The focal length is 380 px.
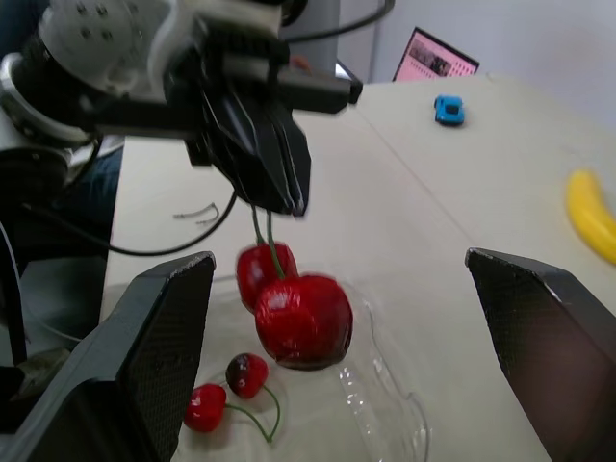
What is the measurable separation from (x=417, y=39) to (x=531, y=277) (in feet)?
3.70

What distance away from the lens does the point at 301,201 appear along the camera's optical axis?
4.25 inches

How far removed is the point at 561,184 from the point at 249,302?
0.51 metres

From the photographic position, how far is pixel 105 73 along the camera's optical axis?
23.0 centimetres

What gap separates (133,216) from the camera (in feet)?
1.47

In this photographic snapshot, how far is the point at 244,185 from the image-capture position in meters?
0.12

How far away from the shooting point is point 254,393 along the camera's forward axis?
286 millimetres

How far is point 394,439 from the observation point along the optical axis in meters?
0.26

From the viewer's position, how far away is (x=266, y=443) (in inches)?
10.35

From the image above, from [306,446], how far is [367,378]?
6.6cm

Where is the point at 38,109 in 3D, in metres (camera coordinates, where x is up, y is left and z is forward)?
(0.079, 0.176, 0.243)

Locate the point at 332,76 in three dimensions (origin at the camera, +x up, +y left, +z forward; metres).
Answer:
(0.072, -0.010, 0.176)

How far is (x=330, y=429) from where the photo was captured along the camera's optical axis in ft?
0.88

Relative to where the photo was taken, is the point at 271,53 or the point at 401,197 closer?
the point at 271,53

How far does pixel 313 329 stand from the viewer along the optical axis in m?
0.10

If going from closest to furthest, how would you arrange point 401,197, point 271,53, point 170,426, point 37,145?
point 170,426, point 271,53, point 37,145, point 401,197

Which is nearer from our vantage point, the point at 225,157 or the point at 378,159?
the point at 225,157

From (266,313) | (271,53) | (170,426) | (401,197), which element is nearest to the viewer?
(170,426)

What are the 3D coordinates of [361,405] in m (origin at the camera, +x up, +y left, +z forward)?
(-0.129, -0.038, 0.280)

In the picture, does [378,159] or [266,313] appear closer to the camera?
[266,313]

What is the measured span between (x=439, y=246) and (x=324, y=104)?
10.86 inches

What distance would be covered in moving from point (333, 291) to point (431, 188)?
40.9 centimetres
